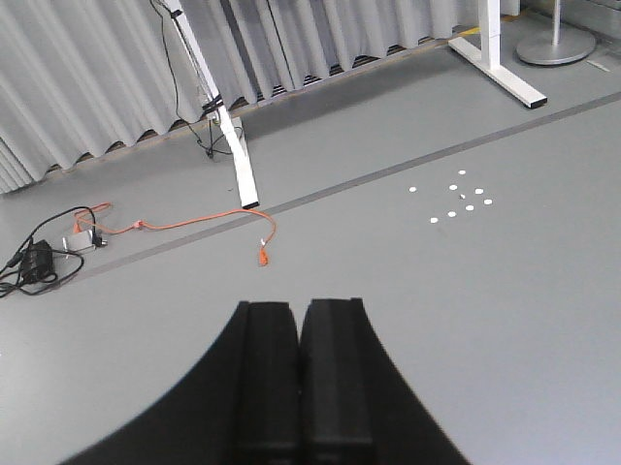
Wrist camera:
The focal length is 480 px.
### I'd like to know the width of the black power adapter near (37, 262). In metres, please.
around 0.110 meters

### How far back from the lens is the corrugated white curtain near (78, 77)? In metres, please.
around 2.108 meters

